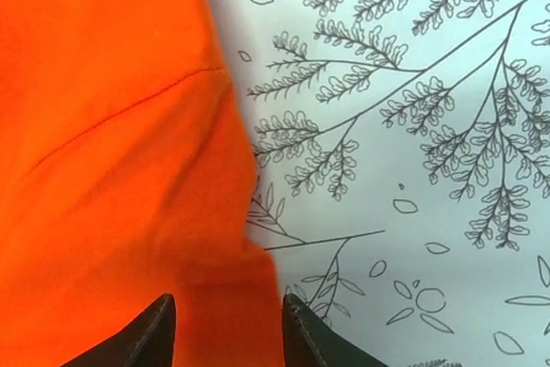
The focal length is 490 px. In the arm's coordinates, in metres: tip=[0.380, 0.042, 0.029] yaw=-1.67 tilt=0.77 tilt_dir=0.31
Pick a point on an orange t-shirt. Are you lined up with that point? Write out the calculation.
Orange t-shirt: at (47, 170)
Going straight down, the gripper lands at: (238, 296)
Offset right in the picture ~ -0.059 m
Offset up in the picture ~ 0.040 m
Picture right, in the arm's axes = (cos(yaw), sin(yaw)) = (cos(-1.67), sin(-1.67)) = (-0.099, -0.995)
Picture up, in the arm's axes = (-sin(yaw), cos(yaw)) = (0.995, -0.099)
Move = offset right * picture right + offset up * picture up = -0.059 * (-0.099, -0.995) + 0.040 * (0.995, -0.099) = (0.046, 0.055) m
New position = tip + move = (0.380, 0.042) + (0.046, 0.055) = (0.426, 0.097) m
Distance to move = sqrt(0.046**2 + 0.055**2) = 0.072 m
Lined up (within 0.02 m)? 0.072 >= 0.02, so no
